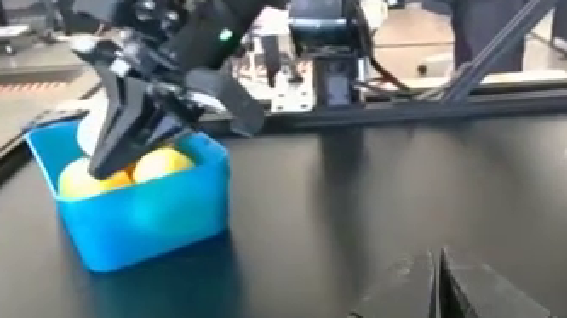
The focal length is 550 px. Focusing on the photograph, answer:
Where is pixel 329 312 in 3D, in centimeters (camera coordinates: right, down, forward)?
(2.9, 9.7, 34.6)

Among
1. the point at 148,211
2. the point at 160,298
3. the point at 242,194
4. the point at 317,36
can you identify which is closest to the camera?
the point at 160,298

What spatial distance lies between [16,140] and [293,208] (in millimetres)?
359

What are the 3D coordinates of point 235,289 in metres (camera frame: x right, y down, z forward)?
(-0.031, 0.089, 0.382)

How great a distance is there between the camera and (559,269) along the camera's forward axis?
1.144 feet

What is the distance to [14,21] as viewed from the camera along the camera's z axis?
460.3 centimetres

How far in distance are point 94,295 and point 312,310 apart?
0.152 metres

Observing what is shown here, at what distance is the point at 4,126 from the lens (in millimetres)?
3378

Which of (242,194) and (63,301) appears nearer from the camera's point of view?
(63,301)

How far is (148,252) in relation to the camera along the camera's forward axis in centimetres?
43.2

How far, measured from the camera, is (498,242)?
0.389 meters

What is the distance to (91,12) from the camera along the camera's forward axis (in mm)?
385

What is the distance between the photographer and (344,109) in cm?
65.1

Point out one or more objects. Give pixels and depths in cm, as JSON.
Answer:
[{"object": "blue bin", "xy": [143, 201], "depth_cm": 41.7}]

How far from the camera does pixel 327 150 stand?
584 mm

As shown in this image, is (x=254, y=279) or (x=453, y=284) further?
(x=254, y=279)

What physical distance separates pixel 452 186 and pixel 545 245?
0.384 feet

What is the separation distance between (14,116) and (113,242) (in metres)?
3.422
